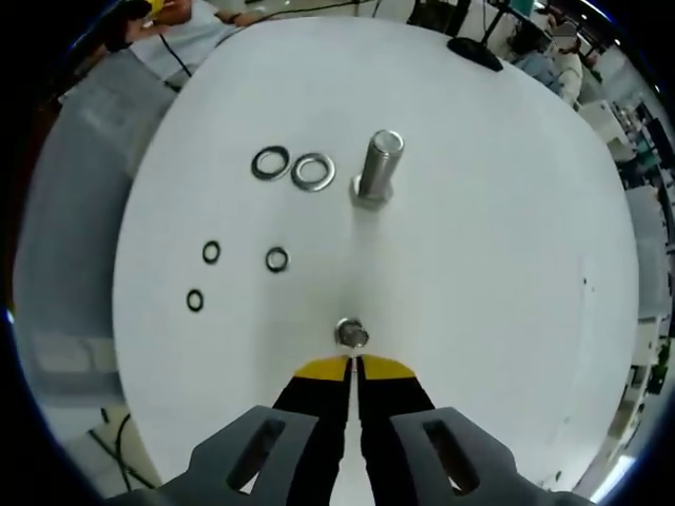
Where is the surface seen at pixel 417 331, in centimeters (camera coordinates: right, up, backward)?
(5.4, -5.5, -15.3)

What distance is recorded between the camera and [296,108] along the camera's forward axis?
181 millimetres

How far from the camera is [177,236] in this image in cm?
15.7

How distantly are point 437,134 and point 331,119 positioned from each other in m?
0.103

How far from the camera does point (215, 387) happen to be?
13.8 cm

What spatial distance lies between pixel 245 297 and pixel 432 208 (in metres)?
0.161

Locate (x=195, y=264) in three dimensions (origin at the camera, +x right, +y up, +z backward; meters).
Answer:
(-0.121, -0.005, -0.154)

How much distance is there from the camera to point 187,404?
132mm

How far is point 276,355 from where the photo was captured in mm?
146

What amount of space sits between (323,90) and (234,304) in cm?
22.2

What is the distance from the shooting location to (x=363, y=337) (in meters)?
0.149

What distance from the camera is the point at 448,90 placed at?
0.198 m

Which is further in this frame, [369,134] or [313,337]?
[369,134]

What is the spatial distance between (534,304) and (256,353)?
0.257 m

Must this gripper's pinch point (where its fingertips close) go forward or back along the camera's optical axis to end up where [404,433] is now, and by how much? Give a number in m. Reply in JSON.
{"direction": "back", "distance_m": 0.075}

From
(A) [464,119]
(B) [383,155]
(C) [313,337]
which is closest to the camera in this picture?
(B) [383,155]

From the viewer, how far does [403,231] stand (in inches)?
6.48

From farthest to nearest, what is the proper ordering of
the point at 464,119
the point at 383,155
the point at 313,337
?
the point at 464,119
the point at 313,337
the point at 383,155

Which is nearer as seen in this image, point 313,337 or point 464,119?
point 313,337

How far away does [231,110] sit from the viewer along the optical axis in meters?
0.180

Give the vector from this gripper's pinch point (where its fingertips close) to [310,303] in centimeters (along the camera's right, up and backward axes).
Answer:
(-2.7, 3.0, -2.8)

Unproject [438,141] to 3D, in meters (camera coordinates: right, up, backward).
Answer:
(0.090, 0.111, -0.181)

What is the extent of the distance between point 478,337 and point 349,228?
0.140m

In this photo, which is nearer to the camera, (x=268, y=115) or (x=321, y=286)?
(x=321, y=286)

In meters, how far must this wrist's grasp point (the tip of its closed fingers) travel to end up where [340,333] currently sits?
0.027

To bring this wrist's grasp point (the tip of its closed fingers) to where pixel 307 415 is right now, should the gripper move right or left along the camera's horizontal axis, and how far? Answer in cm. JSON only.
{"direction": "left", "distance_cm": 1.7}

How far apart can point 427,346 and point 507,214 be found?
0.483 feet
